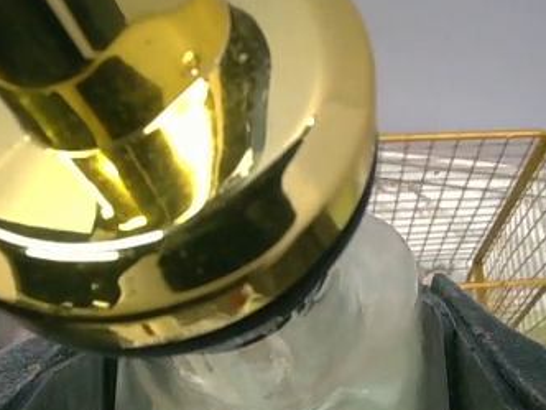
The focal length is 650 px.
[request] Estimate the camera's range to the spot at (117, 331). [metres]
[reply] ~0.061 metres
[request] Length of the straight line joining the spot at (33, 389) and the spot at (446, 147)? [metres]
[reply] ~0.526 metres
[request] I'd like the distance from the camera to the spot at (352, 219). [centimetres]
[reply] ~6.6 centimetres
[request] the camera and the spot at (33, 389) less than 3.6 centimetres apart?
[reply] no
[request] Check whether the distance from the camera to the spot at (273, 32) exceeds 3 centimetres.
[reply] yes
